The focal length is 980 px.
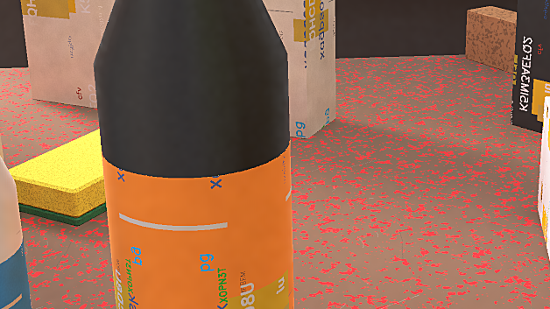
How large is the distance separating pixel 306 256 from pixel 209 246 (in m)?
0.263

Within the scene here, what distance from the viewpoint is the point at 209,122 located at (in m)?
0.355

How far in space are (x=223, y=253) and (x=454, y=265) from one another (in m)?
0.273

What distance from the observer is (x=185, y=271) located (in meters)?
0.375

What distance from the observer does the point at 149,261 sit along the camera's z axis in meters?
0.378

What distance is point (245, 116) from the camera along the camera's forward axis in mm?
360

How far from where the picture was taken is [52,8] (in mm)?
914

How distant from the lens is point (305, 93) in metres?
0.819

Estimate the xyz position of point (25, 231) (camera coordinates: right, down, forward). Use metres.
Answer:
(-0.172, 0.053, 0.677)

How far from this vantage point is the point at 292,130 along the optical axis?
83.8 centimetres

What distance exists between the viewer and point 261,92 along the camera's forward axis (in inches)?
14.25

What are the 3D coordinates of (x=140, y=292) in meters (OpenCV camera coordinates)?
(-0.053, 0.055, 0.387)

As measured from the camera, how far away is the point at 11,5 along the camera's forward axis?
129.0cm

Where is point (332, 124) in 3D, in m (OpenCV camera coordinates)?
(0.051, -0.027, 0.868)

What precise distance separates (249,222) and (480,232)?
0.317 m
